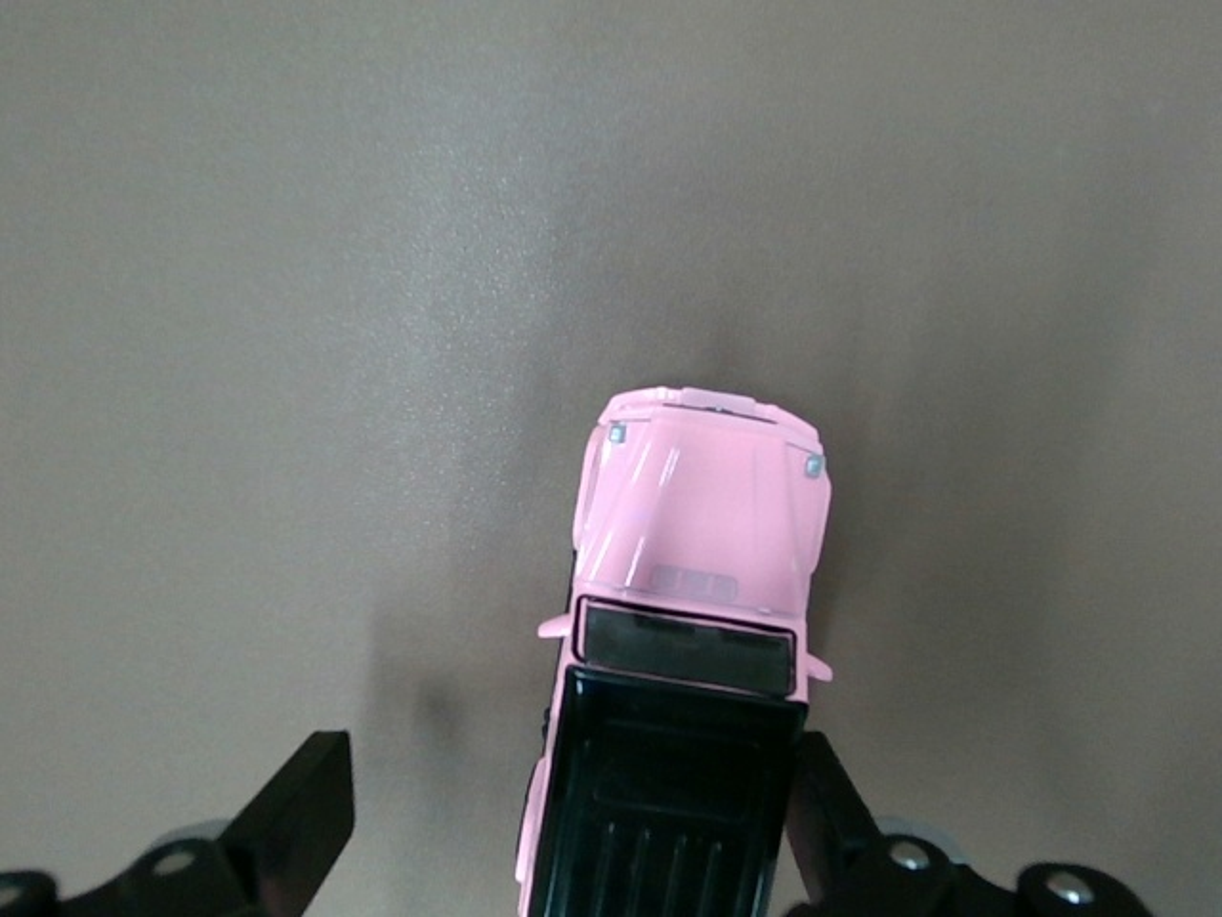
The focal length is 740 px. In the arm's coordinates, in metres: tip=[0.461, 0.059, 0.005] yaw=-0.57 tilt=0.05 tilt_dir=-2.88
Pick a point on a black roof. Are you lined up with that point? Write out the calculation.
Black roof: pixel (665, 803)
Where the gripper would land: (570, 746)
Offset right in the image ≈ 0.020 m
Offset up in the image ≈ 0.007 m (as if seen from straight overhead; perspective puts the point's pixel below the landing spot)
Image right, in the arm's axes = (cos(yaw), sin(yaw)) = (cos(-0.57), sin(-0.57)) = (0.842, -0.540)
Image up, in the arm's axes = (-sin(yaw), cos(yaw)) = (0.540, 0.842)
Move = offset right * image right + offset up * image up = 0.020 * (0.842, -0.540) + 0.007 * (0.540, 0.842) = (0.021, -0.005) m
Target = tip + move = (0.461, 0.059) + (0.021, -0.005) = (0.482, 0.054) m
Length of the move = sqrt(0.021^2 + (-0.005)^2) = 0.022 m
Lined up (within 0.02 m)? 0.022 >= 0.02, so no
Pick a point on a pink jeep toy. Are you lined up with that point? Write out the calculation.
Pink jeep toy: pixel (697, 574)
Where the gripper would land: (570, 746)
Offset right in the image ≈ 0.027 m
Offset up in the image ≈ 0.043 m
Image right, in the arm's axes = (cos(yaw), sin(yaw)) = (cos(-0.57), sin(-0.57)) = (0.842, -0.540)
Image up, in the arm's axes = (-sin(yaw), cos(yaw)) = (0.540, 0.842)
Move = offset right * image right + offset up * image up = 0.027 * (0.842, -0.540) + 0.043 * (0.540, 0.842) = (0.046, 0.022) m
Target = tip + move = (0.461, 0.059) + (0.046, 0.022) = (0.507, 0.081) m
Length of the move = sqrt(0.046^2 + 0.022^2) = 0.051 m
Lined up (within 0.02 m)? 0.051 >= 0.02, so no
